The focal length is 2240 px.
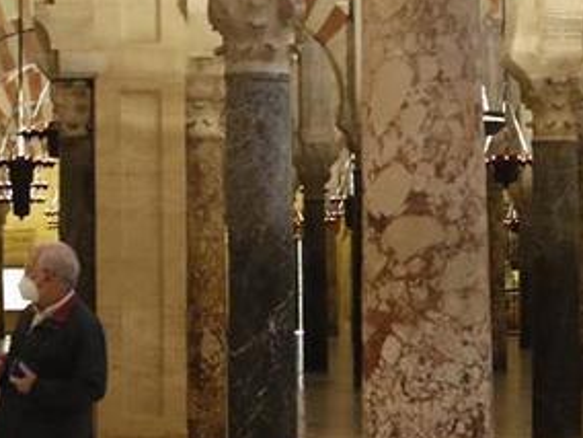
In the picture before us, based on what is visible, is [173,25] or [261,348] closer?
[261,348]

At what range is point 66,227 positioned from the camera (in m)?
10.5

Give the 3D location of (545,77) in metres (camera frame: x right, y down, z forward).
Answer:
(1.23, -0.69, 11.02)

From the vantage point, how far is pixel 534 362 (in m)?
11.1

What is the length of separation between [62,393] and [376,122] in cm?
127

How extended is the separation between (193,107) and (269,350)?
3391 millimetres

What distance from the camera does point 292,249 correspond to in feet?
24.7

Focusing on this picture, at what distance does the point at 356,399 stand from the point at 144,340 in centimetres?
531

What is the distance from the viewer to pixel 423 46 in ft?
13.8

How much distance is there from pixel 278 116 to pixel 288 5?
0.38 meters

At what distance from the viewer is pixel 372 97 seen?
427cm

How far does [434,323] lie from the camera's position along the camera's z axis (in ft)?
13.7

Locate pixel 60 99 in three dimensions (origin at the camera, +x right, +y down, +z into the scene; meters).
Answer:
(-1.08, -0.56, 10.45)

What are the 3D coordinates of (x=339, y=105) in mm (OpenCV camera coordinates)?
(384, -902, 17951)

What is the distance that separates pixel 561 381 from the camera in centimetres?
1086

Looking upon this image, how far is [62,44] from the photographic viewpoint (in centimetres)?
1031

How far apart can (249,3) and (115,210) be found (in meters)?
2.98

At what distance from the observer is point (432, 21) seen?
423 cm

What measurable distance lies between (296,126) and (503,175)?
2.34m
